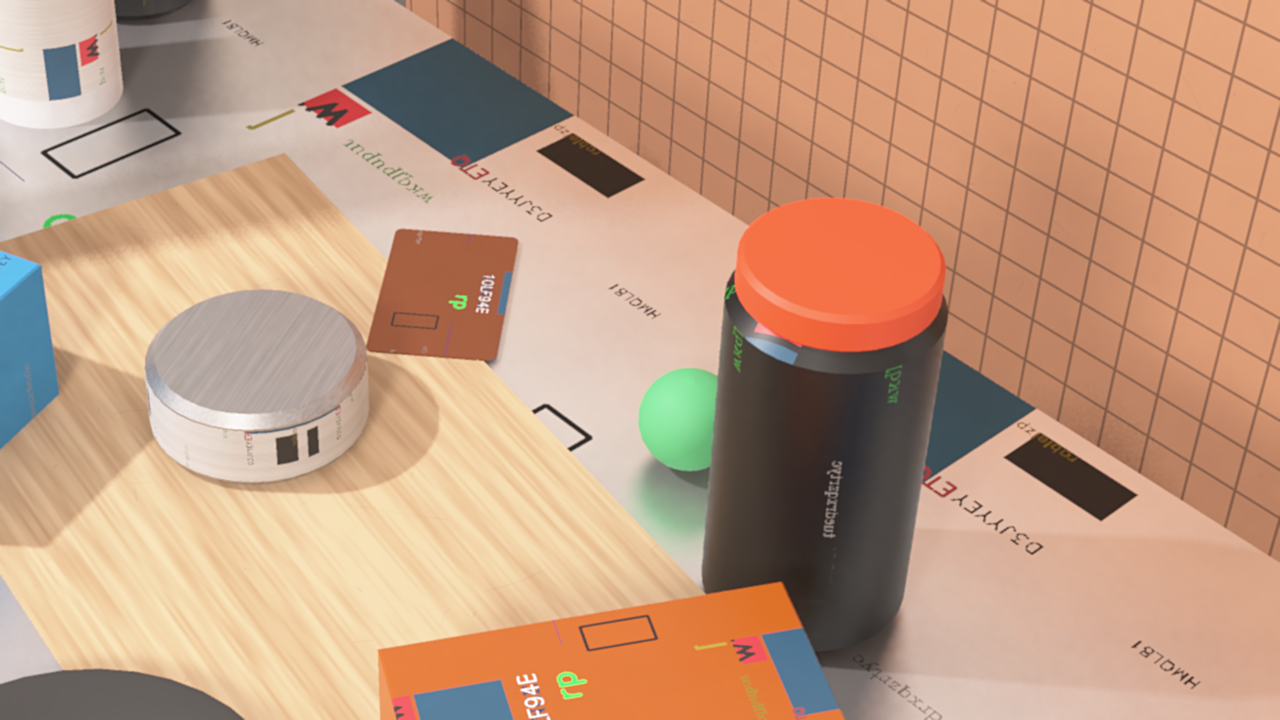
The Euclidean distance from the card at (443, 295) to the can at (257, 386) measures 12.7 cm.
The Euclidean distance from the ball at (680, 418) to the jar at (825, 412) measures 13.4 cm.
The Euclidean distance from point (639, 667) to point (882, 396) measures 11.9 cm.
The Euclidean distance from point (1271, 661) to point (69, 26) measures 58.4 cm.
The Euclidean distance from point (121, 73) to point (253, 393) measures 29.5 cm.
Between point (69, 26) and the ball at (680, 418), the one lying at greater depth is point (69, 26).
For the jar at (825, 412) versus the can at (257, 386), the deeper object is the can.
